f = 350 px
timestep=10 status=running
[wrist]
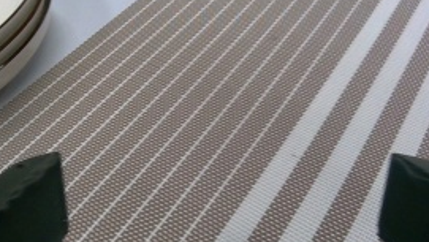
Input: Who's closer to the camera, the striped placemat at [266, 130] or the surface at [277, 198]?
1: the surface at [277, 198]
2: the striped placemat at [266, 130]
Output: 1: the surface at [277, 198]
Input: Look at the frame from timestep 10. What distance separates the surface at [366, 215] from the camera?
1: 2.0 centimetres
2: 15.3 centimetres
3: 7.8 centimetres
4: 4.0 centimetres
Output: 2: 15.3 centimetres
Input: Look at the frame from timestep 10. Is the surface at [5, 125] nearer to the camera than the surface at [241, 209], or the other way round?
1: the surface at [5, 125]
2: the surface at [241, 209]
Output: 2: the surface at [241, 209]
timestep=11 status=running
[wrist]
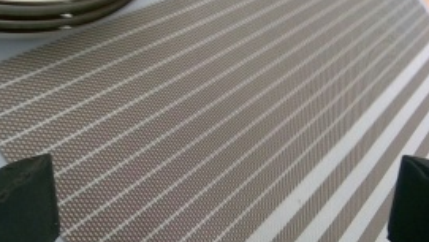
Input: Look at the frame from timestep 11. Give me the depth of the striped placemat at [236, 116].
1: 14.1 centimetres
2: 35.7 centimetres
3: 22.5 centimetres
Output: 3: 22.5 centimetres
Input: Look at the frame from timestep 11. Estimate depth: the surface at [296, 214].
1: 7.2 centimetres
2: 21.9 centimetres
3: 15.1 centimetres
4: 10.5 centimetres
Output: 2: 21.9 centimetres
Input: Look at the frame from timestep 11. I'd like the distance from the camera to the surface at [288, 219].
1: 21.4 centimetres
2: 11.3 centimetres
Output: 1: 21.4 centimetres
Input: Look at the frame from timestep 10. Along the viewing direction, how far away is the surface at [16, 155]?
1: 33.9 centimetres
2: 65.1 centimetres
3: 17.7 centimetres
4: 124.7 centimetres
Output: 3: 17.7 centimetres
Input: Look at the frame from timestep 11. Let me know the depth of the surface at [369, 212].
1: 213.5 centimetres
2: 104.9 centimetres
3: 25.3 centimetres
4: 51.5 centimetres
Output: 3: 25.3 centimetres
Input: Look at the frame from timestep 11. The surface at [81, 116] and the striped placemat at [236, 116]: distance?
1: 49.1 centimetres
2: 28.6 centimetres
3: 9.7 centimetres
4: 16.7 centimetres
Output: 3: 9.7 centimetres
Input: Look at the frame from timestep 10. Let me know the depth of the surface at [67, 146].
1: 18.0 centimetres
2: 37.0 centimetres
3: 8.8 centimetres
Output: 1: 18.0 centimetres
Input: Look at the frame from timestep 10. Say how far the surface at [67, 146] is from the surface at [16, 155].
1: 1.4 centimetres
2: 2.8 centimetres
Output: 2: 2.8 centimetres
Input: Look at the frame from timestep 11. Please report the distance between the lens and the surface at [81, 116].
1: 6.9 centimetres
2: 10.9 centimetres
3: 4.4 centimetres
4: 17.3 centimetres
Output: 4: 17.3 centimetres
